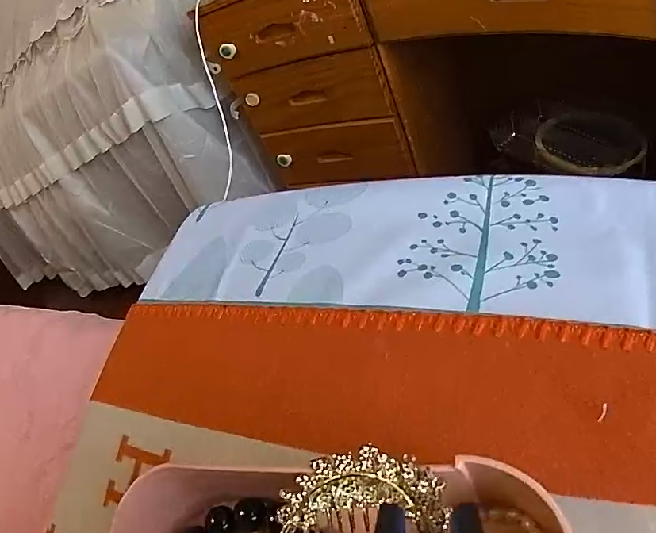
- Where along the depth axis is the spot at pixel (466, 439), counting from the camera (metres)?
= 0.177
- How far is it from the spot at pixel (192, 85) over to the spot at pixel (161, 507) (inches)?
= 39.4
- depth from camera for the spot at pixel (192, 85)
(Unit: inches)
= 39.8
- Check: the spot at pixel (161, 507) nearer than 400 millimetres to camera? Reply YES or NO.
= YES
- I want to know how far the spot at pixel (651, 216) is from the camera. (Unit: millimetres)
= 215
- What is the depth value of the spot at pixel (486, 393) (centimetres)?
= 18.7
